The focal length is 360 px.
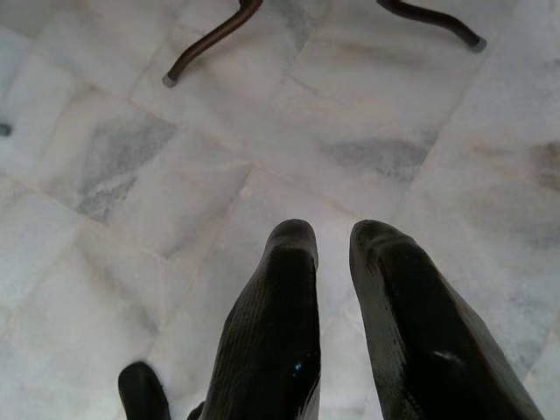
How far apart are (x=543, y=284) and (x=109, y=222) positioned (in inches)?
32.68

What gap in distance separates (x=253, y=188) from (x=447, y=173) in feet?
1.235

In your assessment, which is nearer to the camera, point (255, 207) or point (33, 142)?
point (255, 207)

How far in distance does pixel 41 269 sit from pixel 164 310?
0.902ft

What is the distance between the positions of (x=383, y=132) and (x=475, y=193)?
0.208m

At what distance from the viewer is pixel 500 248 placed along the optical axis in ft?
2.120

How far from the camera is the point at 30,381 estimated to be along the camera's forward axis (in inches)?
26.25

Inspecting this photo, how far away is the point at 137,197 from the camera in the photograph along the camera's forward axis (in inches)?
28.31

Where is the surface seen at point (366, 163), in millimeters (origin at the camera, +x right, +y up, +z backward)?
(168, 82, -692)

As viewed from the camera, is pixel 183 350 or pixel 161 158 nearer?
pixel 183 350

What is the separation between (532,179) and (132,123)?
2.666 feet

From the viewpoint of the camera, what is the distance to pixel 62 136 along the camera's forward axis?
78.0 centimetres

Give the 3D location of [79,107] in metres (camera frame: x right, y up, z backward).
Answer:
(-0.457, 0.223, -0.798)

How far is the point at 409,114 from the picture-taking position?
0.707 m

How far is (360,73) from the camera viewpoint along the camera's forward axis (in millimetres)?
737

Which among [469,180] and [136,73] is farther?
[136,73]

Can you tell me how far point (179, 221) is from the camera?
699mm

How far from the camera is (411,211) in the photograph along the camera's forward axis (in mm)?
667

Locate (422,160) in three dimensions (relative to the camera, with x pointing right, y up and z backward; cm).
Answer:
(27.5, 8.7, -68.5)

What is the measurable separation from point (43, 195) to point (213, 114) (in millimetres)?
400

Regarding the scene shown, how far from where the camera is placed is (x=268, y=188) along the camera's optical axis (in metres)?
0.696
